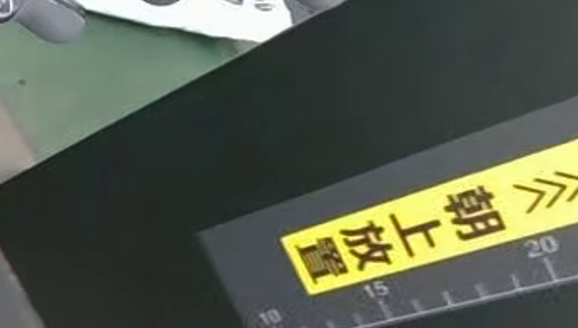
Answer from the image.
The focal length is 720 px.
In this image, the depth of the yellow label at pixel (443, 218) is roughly 19.1 centimetres.
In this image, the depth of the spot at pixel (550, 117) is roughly 17.6 centimetres.
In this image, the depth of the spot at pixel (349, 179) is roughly 19.7 centimetres.
